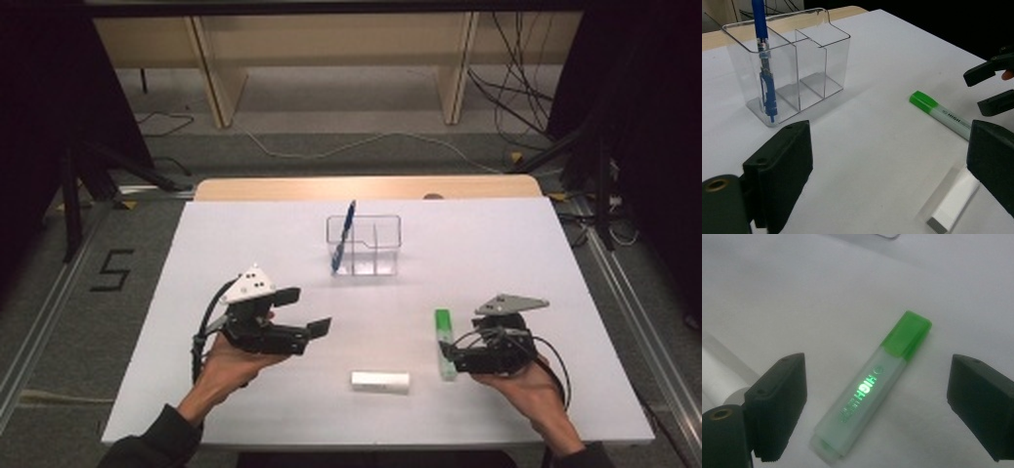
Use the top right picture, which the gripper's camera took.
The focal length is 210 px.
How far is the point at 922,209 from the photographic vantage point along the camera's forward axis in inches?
8.38

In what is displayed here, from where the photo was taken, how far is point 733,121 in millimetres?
261

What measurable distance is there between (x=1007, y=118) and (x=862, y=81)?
0.254m

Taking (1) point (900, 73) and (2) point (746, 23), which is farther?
(1) point (900, 73)

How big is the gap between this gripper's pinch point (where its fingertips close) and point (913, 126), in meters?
0.193

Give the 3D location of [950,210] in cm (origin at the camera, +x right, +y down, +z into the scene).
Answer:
(8.8, 8.9, 19.5)

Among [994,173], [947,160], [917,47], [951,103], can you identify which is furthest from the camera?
[917,47]

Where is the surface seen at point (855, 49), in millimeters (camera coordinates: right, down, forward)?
(-4, -136, 425)

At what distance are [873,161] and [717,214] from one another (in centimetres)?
20.3

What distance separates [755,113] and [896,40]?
347 millimetres

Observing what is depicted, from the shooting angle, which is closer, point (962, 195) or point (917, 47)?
point (962, 195)

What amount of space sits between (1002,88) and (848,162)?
1.185 feet

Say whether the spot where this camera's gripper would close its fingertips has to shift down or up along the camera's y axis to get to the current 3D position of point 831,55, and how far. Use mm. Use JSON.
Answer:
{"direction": "up", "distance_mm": 84}

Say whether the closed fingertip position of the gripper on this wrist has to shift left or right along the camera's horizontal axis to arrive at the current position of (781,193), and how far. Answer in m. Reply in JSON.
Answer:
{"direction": "left", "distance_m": 0.043}

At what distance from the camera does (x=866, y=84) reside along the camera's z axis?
0.349m

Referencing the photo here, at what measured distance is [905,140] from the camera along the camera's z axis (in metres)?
0.275

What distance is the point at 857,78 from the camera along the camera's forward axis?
14.07 inches

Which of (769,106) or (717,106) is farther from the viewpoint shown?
(717,106)

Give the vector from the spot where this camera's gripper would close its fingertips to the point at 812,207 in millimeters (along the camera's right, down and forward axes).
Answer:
(-60, 77, 90)

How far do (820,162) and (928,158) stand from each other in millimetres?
132

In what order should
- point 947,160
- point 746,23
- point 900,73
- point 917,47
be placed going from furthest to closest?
1. point 917,47
2. point 900,73
3. point 947,160
4. point 746,23

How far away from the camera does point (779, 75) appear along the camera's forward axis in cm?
22.2

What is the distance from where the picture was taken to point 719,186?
6.5cm

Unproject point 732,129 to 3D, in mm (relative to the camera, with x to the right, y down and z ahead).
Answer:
(-143, 14, 252)

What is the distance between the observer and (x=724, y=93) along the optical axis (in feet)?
0.954

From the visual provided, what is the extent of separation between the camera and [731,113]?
0.268 m

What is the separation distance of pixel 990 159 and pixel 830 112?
9.11 inches
